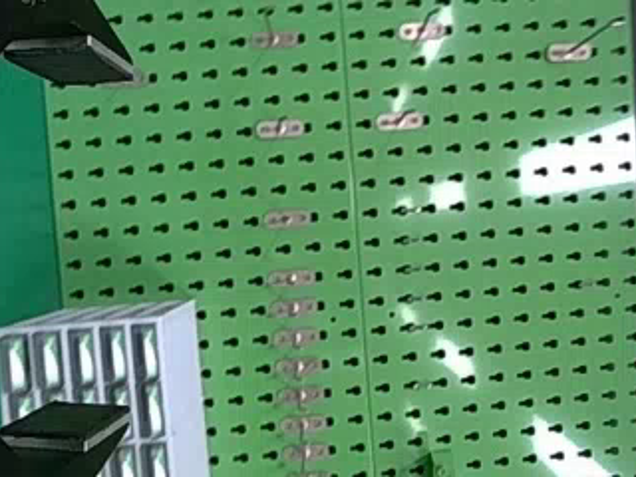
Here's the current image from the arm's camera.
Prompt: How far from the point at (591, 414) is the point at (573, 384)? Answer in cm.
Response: Around 6.3 centimeters, point to point.

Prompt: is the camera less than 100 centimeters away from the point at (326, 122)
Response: Yes.

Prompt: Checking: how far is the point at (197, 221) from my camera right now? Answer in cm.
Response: About 72.5 centimeters from the camera.

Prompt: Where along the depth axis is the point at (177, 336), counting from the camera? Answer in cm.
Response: Roughly 63.1 centimeters from the viewpoint.

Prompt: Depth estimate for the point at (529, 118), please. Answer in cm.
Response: About 71.2 centimeters.

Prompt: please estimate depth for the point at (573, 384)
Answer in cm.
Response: Its depth is about 72.1 centimeters.

